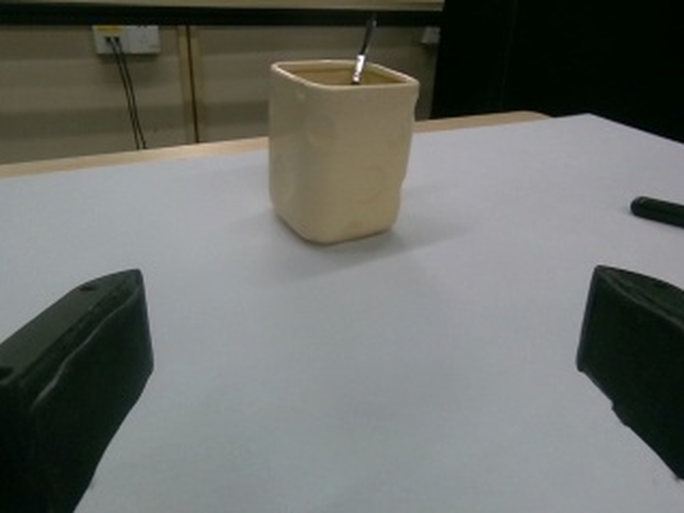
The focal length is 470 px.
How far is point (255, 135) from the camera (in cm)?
165.2
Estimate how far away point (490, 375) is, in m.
0.231
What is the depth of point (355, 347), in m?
0.243
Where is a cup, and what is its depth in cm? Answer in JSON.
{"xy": [343, 150], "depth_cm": 28.4}
